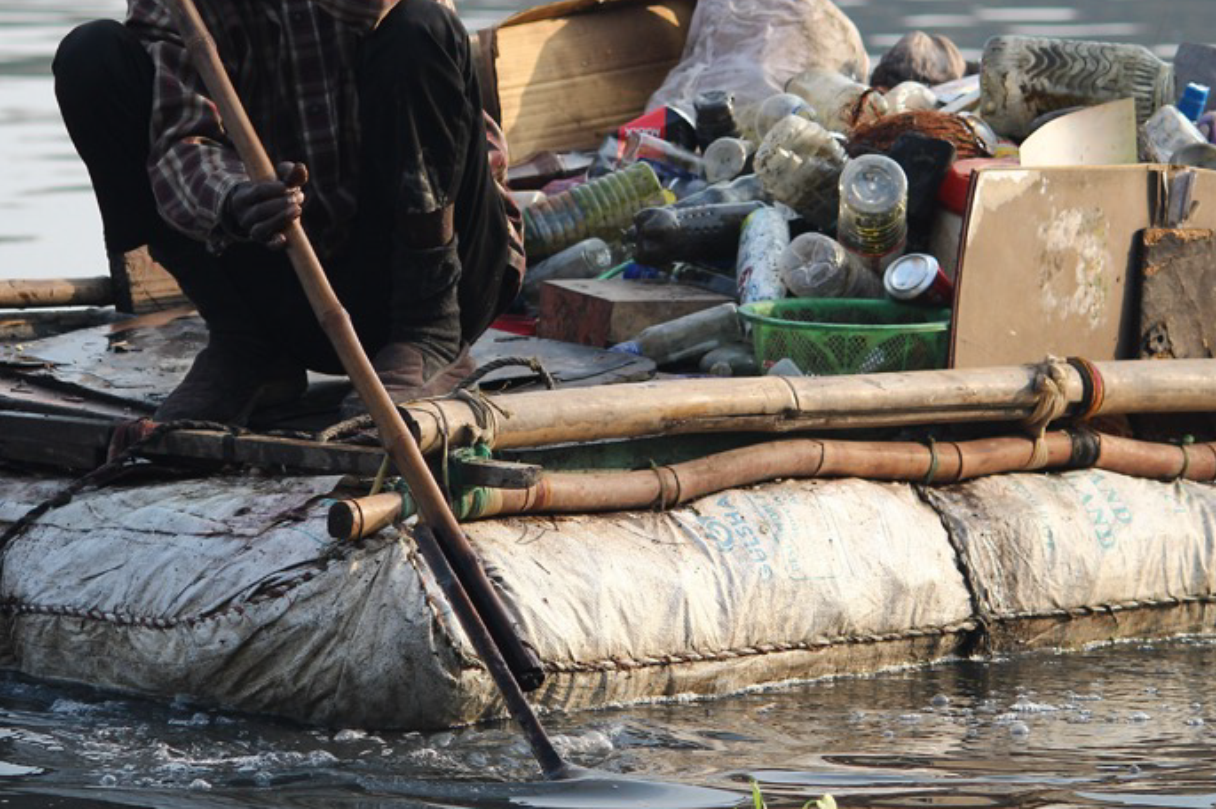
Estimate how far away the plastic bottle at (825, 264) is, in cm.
1135.2
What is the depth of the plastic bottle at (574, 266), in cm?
1281.2
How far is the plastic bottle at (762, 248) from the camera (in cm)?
1167.2
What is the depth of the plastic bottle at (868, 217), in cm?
1118.7
